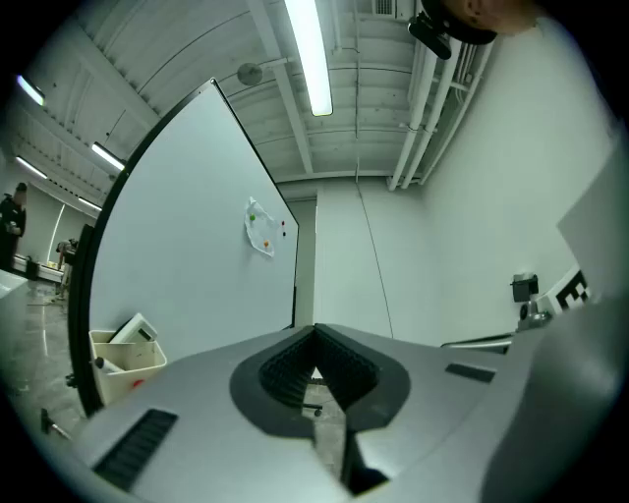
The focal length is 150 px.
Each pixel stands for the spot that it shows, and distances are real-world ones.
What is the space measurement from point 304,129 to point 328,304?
6.946 feet

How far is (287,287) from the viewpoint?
1.096m

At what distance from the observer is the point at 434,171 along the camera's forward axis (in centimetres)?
163.8

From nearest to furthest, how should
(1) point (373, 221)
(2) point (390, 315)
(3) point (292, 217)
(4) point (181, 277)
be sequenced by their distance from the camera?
(4) point (181, 277), (3) point (292, 217), (2) point (390, 315), (1) point (373, 221)

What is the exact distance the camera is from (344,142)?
1.709 m

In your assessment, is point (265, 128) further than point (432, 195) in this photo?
No

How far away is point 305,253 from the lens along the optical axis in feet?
6.949

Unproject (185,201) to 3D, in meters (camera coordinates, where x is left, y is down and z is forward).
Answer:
(0.337, -0.127, 0.303)

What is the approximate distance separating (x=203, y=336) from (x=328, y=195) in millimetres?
2255

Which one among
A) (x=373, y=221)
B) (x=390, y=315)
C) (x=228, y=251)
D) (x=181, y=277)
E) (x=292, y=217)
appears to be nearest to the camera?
(x=181, y=277)

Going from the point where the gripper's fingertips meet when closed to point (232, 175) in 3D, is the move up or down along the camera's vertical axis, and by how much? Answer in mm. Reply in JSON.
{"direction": "up", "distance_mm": 337}

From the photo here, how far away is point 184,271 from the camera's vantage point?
0.304 metres

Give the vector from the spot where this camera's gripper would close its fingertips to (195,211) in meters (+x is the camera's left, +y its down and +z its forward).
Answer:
(0.339, -0.161, 0.229)

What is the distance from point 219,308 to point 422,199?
2.772 metres

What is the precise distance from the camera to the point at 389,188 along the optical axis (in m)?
2.029

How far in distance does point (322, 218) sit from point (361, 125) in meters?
1.334

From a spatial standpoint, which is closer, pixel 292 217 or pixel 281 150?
pixel 292 217

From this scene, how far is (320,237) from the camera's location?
2037 mm

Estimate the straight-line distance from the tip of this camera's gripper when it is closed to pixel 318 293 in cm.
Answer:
177.1

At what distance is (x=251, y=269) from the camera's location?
623 millimetres

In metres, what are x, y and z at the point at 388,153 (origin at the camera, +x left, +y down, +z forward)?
(-1.078, -1.414, 1.802)

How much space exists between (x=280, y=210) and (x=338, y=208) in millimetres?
1344

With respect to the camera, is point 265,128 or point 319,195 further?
point 319,195

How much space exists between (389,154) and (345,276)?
188.0 centimetres

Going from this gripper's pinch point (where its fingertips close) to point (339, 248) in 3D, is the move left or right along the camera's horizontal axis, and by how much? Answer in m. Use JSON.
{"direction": "right", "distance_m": 0.323}

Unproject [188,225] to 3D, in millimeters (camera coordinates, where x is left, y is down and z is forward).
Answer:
(334, -66, 319)

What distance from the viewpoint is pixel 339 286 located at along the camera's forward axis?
1804mm
